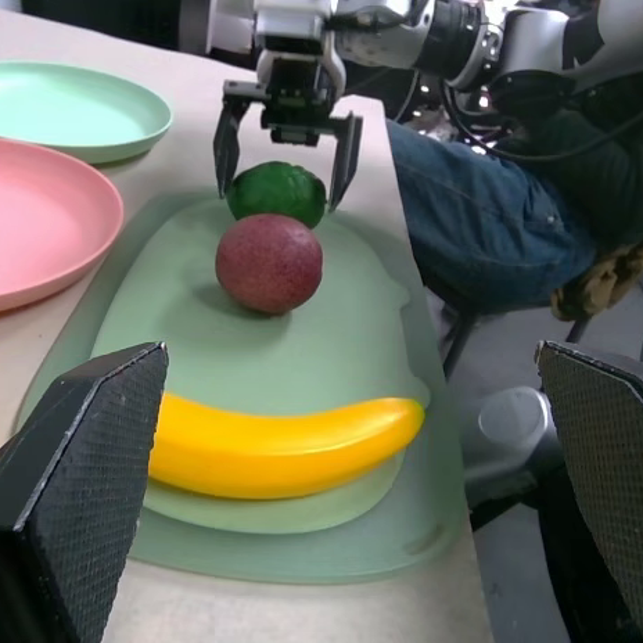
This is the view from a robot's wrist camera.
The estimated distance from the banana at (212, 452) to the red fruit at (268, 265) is 125 millimetres.
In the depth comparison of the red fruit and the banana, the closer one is the banana.
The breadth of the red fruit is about 60 millimetres.
